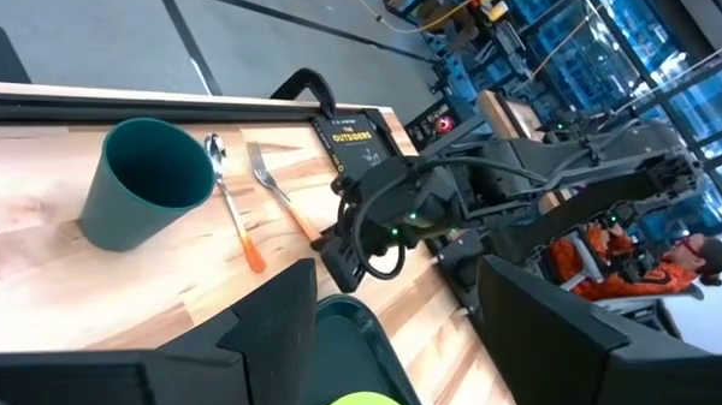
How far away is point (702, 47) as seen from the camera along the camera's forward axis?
351.7 cm

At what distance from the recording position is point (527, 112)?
93.62 inches

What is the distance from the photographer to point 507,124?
187.0cm

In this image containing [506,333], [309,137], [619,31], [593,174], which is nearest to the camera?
[506,333]

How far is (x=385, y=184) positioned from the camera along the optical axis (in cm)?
36.8

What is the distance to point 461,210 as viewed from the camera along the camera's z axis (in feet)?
1.239

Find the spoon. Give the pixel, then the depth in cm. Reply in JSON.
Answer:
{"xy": [231, 209], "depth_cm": 45.2}

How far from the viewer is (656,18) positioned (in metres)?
3.635

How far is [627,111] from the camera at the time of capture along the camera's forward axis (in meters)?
3.861

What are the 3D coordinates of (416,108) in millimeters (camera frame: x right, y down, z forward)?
(504, -845, 3527)

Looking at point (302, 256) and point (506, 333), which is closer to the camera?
point (506, 333)

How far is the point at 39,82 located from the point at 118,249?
126.0cm

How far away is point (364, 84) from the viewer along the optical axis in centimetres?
296.8

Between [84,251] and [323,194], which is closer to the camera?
[84,251]

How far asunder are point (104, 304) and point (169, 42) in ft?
5.665

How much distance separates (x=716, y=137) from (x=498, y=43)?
7.132 feet

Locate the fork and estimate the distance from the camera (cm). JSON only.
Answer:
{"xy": [288, 201], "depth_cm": 52.7}

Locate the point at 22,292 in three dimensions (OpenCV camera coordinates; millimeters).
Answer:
(-247, 66, 281)

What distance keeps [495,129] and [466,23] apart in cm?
274.5
